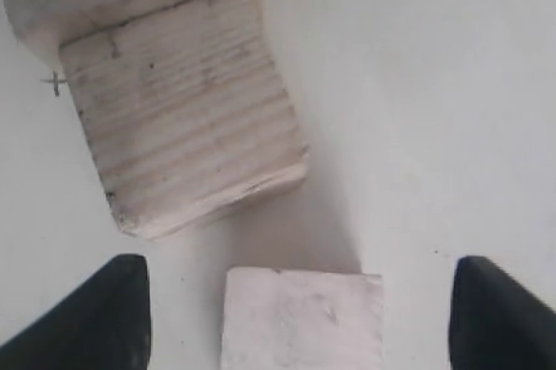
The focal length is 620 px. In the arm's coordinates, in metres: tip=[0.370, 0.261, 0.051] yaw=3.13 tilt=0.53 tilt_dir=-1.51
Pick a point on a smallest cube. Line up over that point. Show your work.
Smallest cube: at (301, 366)
Going straight down, the gripper lands at: (298, 281)
Gap right in the image ≈ 0.001 m
Gap up in the image ≈ -0.019 m
Image right, in the arm's axes = (cos(yaw), sin(yaw)) = (cos(3.13), sin(3.13)) = (-1.000, 0.012)
Image up, in the arm's axes = (-sin(yaw), cos(yaw)) = (-0.012, -1.000)
Move = gap right × image right + gap up × image up = 0.001 × (-1.000, 0.012) + (-0.019) × (-0.012, -1.000) = (-0.001, 0.019) m
New position = tip + move = (0.370, 0.261) + (-0.001, 0.019) = (0.369, 0.280) m
Distance to move = √((-0.001)² + 0.019²) = 0.019 m
Lined up to begin with (within 0.02 m)? 0.019 < 0.02, so yes
